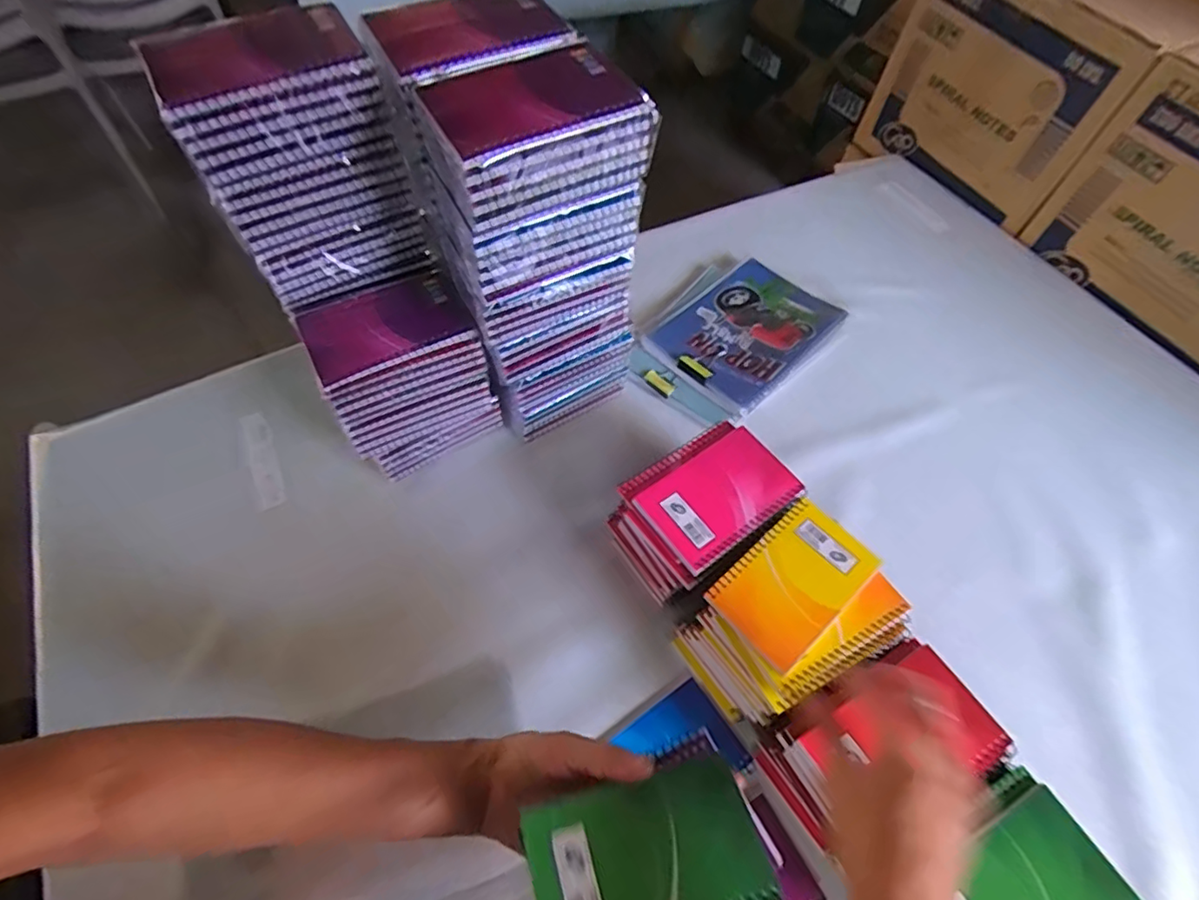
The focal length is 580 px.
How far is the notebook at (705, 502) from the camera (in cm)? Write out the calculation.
Edges: (661, 539), (772, 453)
True span ≈ 12.1 cm
Span in the image = sqrt((772 - 661)^2 + (539 - 453)^2) = 140 px
Depth = focal length * true span / span in the image = 580 * 12.1 / 140 = 50.1 cm
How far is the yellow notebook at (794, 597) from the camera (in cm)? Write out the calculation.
Edges: (848, 532), (743, 637)
True span ≈ 11.8 cm
Span in the image = sqrt((848 - 743)^2 + (637 - 532)^2) = 148 px
Depth = focal length * true span / span in the image = 580 * 11.8 / 148 = 46.2 cm
